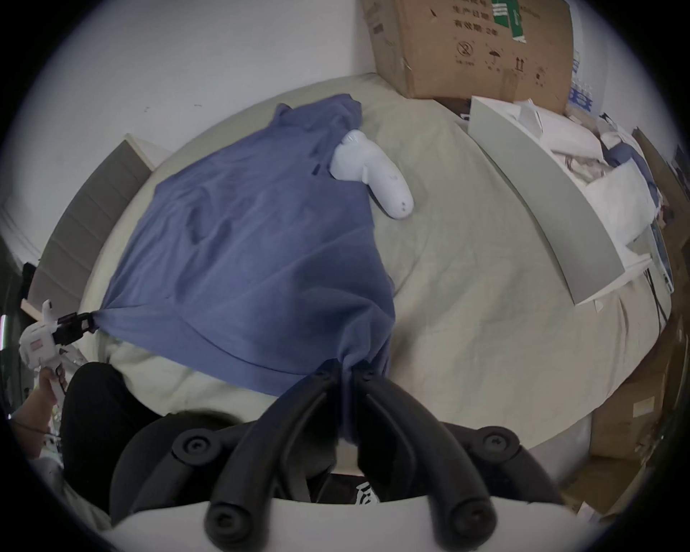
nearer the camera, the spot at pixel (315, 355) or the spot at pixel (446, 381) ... the spot at pixel (446, 381)
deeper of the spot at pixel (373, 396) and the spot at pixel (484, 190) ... the spot at pixel (484, 190)
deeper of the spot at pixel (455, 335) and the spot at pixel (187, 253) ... the spot at pixel (187, 253)
